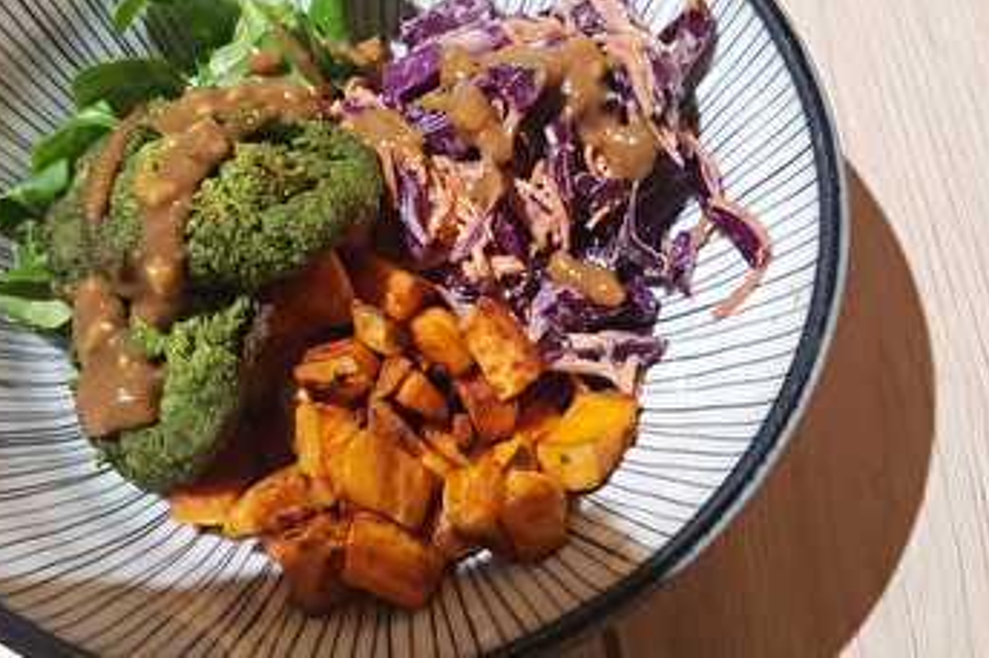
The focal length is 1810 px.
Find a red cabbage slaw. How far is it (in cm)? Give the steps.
Position in the image: (559, 173)
Edge pixels: (444, 1), (662, 351)
Apparent size = sqrt((662 - 444)^2 + (351 - 1)^2) = 412 px
Physical size ≈ 8.7 cm
Depth = focal length * physical size / apparent size = 1810 * 8.7 / 412 = 38.2 cm
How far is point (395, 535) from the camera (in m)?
0.339
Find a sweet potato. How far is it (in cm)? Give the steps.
Position in the image: (383, 481)
Edge pixels: (343, 452), (429, 507)
Apparent size = sqrt((429 - 343)^2 + (507 - 452)^2) = 102 px
Physical size ≈ 1.9 cm
Depth = focal length * physical size / apparent size = 1810 * 1.9 / 102 = 33.7 cm
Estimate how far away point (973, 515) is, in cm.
36.5
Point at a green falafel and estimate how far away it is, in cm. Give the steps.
Position in the image: (237, 211)
Edge pixels: (50, 251), (380, 179)
Apparent size = sqrt((380 - 50)^2 + (251 - 179)^2) = 338 px
Physical size ≈ 6.6 cm
Depth = focal length * physical size / apparent size = 1810 * 6.6 / 338 = 35.3 cm
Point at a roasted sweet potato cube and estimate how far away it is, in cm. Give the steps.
Position in the image: (501, 349)
Edge pixels: (475, 303), (524, 389)
Apparent size = sqrt((524 - 475)^2 + (389 - 303)^2) = 99 px
Physical size ≈ 2.0 cm
Depth = focal length * physical size / apparent size = 1810 * 2.0 / 99 = 36.6 cm
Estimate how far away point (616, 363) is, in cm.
37.1
